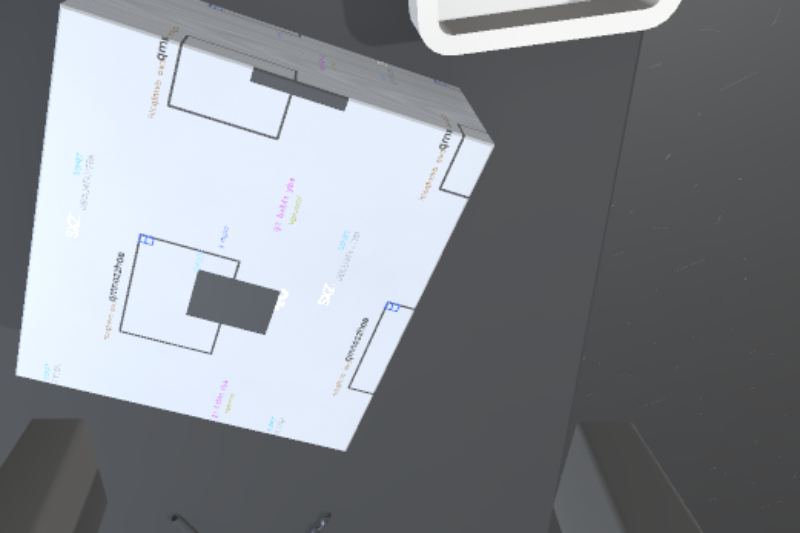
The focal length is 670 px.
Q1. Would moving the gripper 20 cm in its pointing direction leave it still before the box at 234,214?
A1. No

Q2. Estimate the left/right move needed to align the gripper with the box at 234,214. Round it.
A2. Left 4 cm

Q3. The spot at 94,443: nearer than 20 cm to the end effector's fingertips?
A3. No

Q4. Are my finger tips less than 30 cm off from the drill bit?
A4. No

